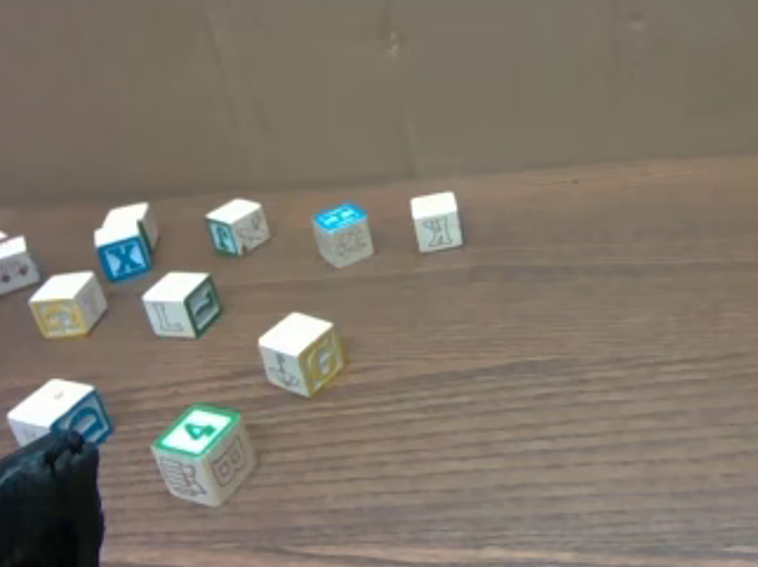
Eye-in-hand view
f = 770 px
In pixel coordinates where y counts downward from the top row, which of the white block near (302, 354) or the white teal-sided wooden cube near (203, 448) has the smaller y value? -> the white block
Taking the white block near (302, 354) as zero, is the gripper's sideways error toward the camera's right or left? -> right
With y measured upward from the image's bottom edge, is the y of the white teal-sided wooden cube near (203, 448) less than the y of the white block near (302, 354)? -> yes
